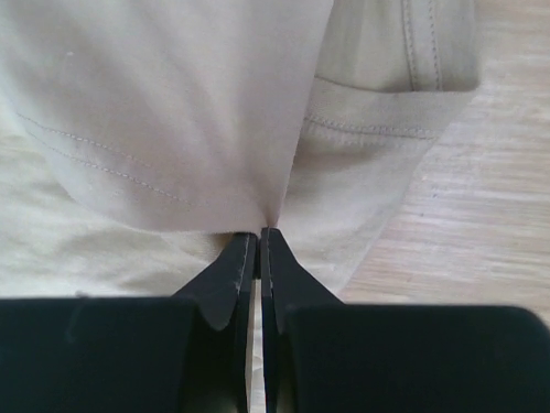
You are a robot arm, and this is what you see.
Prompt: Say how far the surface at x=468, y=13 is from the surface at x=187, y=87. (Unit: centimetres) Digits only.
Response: 9.9

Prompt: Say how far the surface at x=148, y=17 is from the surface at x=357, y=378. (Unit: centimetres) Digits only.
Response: 14.6

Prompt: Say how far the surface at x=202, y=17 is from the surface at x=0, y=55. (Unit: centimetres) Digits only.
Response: 8.1

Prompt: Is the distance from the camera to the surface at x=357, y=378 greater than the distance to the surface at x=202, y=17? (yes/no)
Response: No.

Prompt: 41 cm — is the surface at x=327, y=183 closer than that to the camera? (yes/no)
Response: Yes.

